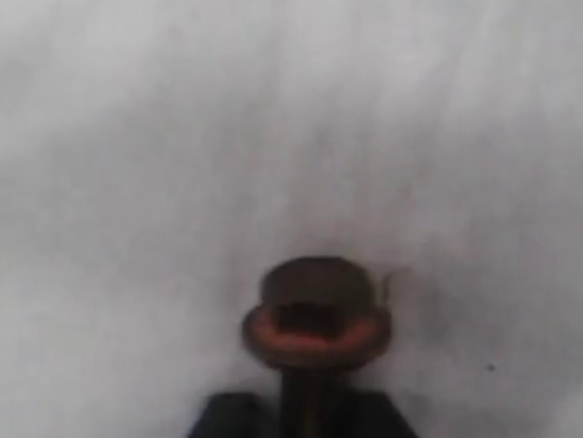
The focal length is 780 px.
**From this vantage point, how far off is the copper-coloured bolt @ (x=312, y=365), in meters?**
0.106 m.

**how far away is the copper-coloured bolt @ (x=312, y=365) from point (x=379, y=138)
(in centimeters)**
3.3 cm.

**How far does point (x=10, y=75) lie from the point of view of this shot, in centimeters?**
10.2 cm.

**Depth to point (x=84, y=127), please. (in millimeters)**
105 mm.

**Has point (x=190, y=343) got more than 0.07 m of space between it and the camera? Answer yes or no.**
Yes.

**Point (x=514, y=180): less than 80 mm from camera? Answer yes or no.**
No.

